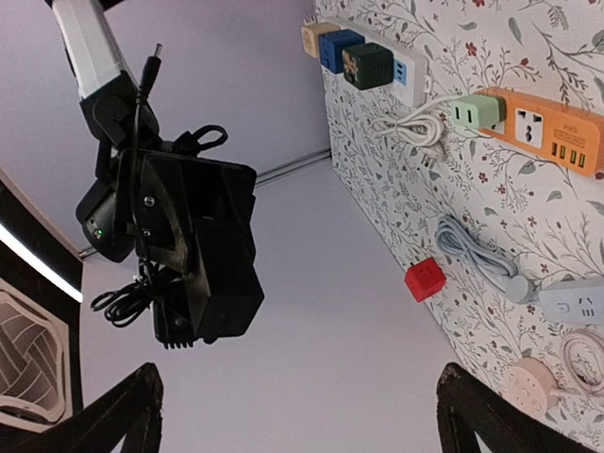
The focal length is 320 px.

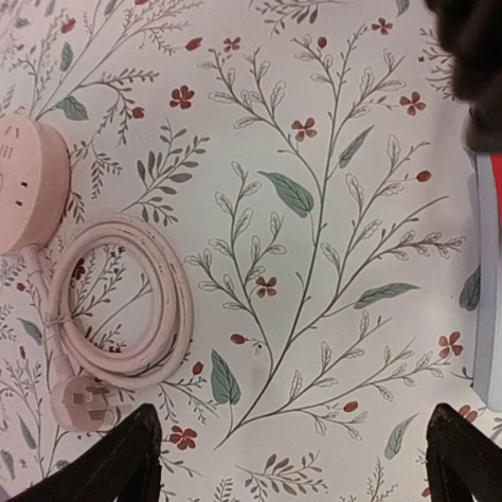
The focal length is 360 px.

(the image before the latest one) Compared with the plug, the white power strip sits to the left in the photo.
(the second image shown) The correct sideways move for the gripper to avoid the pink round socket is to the right.
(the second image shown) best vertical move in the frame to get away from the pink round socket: down
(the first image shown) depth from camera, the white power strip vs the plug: farther
